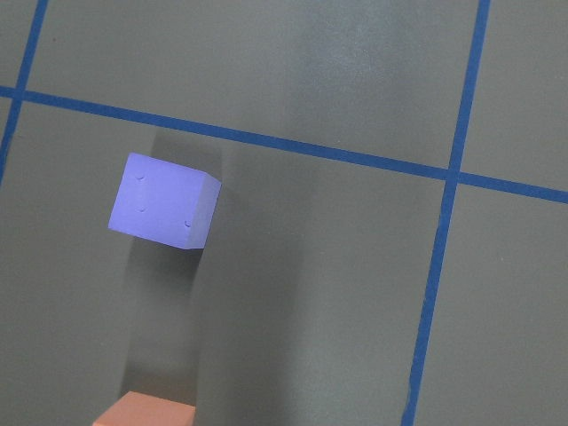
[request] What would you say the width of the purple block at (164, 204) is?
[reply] 3 inches
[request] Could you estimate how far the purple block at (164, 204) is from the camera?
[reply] 12 inches
